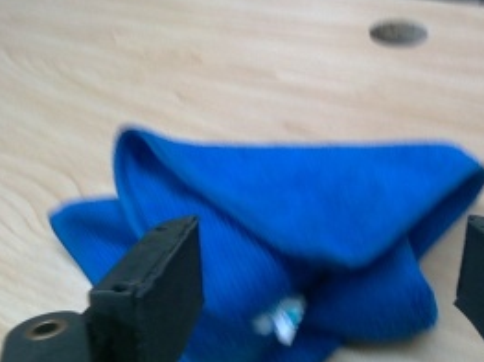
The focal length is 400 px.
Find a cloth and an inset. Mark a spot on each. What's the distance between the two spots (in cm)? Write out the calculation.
Cloth: at (295, 215), depth: about 15.0 cm
Inset: at (398, 32), depth: about 34.5 cm
Offset in the image plane: about 18.2 cm
Depth offset = 34.5 - 15.0 = 19.5 cm
Distance = sqrt(offset in the image plane^2 + depth offset^2) = sqrt(18.2^2 + 19.5^2) = 26.7 cm
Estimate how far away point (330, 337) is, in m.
0.158
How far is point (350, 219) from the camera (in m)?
0.150
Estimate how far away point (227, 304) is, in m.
0.127
